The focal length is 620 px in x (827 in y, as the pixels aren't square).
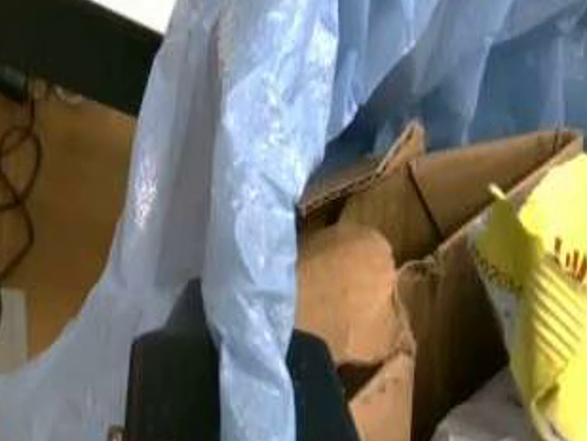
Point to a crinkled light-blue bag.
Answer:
[363, 29]

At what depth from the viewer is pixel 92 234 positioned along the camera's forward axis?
3.982 feet

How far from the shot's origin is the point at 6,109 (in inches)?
49.37

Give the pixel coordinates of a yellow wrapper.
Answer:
[570,295]

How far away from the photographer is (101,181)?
1.307 metres

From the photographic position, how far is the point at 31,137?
1.254 meters

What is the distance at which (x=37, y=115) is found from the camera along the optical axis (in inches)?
51.06

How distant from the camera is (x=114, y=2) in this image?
0.249 metres

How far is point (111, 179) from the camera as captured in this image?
132.3 cm

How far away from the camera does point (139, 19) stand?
255mm
